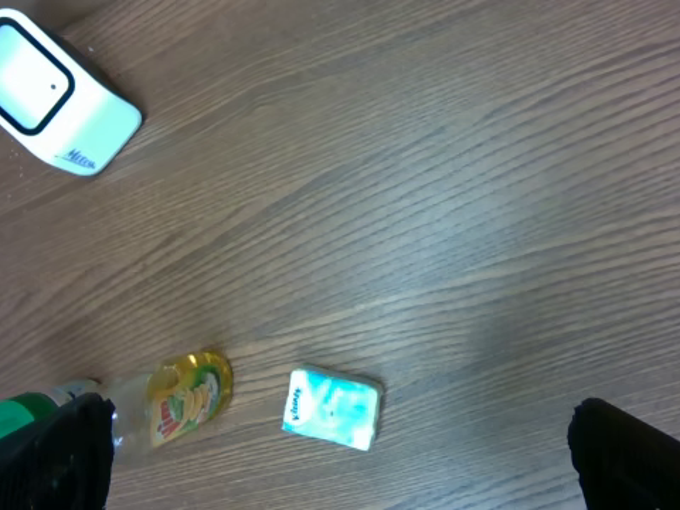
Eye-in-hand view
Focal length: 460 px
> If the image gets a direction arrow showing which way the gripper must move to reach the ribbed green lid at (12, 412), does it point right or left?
left
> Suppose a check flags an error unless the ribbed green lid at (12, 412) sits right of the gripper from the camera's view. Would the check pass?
no
